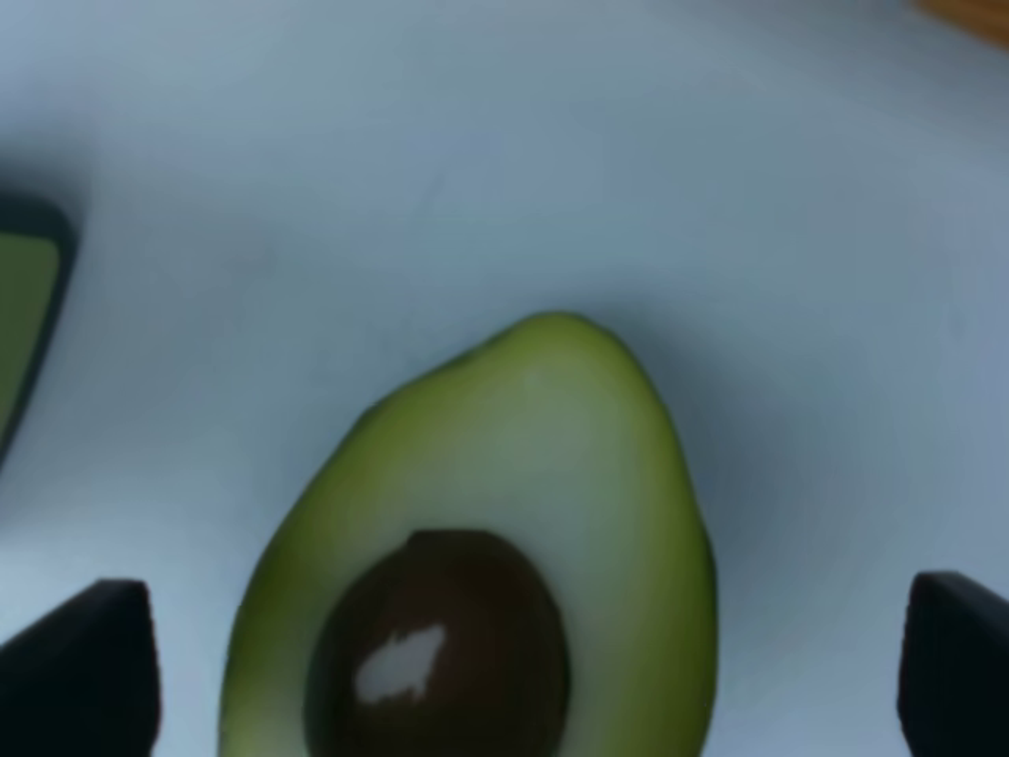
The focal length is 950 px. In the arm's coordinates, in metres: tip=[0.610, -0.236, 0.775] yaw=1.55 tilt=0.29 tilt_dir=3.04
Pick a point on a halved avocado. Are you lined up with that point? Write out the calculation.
Halved avocado: pixel (489, 552)
Where the gripper would land: (539, 620)
Offset right in the picture ≈ -0.006 m
Offset up in the picture ≈ 0.008 m
Picture right, in the arm's axes = (cos(yaw), sin(yaw)) = (cos(1.55), sin(1.55)) = (0.021, 1.000)
Picture up, in the arm's axes = (-sin(yaw), cos(yaw)) = (-1.000, 0.021)
Move = offset right × picture right + offset up × picture up = -0.006 × (0.021, 1.000) + 0.008 × (-1.000, 0.021) = (-0.008, -0.006) m
Goal = tip + move = (0.610, -0.236) + (-0.008, -0.006) = (0.602, -0.242) m
Distance to move = √((-0.008)² + (-0.006)²) = 0.010 m
Lined up (within 0.02 m)? 0.010 < 0.02, so yes
